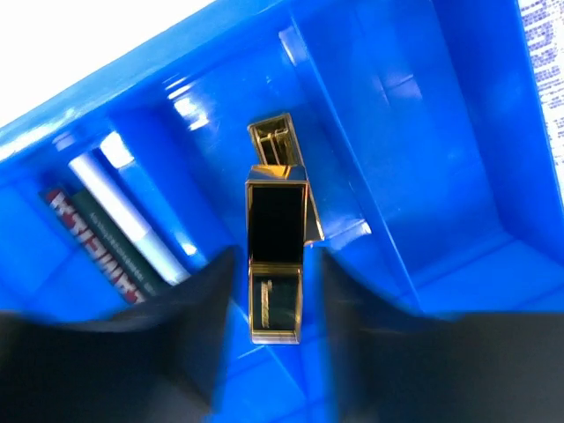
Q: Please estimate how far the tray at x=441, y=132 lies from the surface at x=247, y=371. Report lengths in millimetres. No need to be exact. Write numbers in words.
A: two hundred one millimetres
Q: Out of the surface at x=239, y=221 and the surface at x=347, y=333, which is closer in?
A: the surface at x=347, y=333
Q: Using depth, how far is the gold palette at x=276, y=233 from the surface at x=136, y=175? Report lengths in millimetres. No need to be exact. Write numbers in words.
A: one hundred six millimetres
